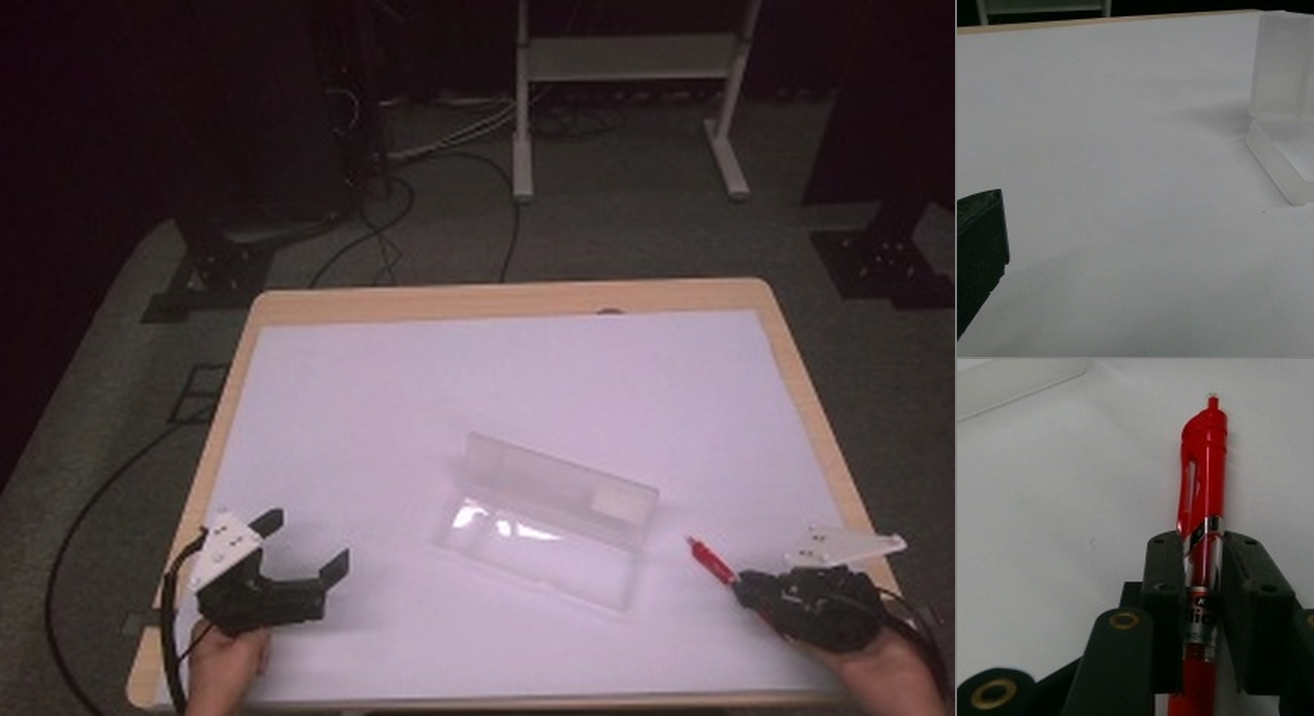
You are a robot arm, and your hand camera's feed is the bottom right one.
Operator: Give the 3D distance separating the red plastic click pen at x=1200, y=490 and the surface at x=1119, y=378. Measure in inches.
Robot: approximately 3 in
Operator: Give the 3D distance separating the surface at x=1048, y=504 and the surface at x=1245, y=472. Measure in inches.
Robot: approximately 3 in
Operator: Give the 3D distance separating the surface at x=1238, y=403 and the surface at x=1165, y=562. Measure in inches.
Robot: approximately 4 in
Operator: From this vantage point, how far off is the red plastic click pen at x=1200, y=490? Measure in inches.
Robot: approximately 4 in
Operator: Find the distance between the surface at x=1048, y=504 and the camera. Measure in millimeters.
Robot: approximately 133 mm
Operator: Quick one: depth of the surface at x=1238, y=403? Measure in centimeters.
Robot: approximately 14 cm
